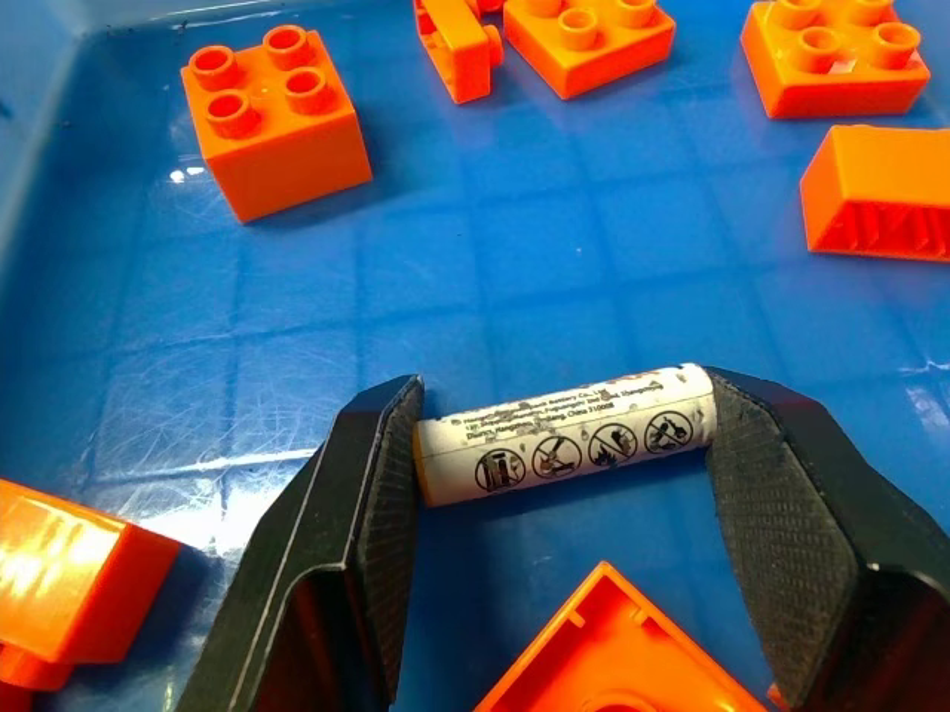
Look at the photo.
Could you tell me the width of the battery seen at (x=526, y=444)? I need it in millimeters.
approximately 14 millimeters
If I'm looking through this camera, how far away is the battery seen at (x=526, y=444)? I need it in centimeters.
approximately 9.3 centimeters
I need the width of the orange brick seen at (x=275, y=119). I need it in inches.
approximately 1.2 inches
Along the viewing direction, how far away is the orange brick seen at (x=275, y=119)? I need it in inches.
approximately 4.6 inches
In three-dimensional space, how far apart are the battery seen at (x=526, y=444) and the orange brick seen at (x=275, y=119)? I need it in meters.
approximately 0.082 meters
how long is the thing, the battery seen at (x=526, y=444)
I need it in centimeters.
approximately 4.9 centimeters
